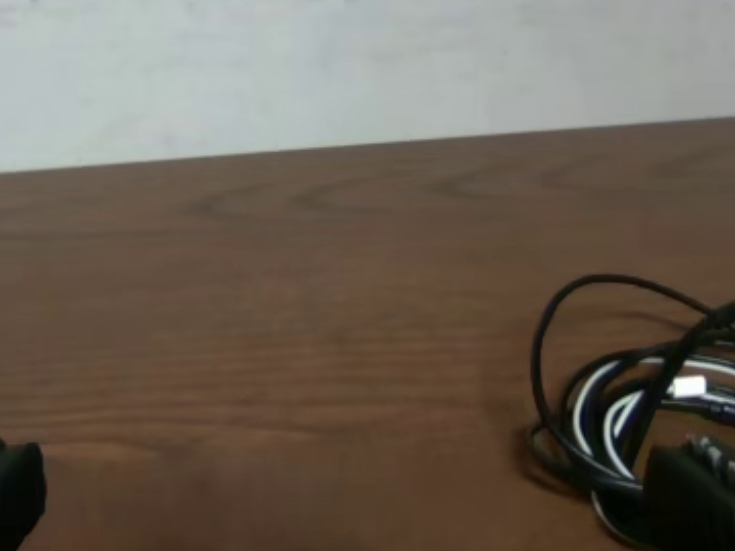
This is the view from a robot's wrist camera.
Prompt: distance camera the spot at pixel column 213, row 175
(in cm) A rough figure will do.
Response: 57

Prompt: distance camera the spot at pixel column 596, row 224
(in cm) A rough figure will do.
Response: 49

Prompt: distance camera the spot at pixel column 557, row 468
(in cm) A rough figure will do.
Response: 30

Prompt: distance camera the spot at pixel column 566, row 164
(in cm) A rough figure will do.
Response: 58

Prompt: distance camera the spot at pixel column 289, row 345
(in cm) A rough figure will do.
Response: 38

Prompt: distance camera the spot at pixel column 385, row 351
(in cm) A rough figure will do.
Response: 38

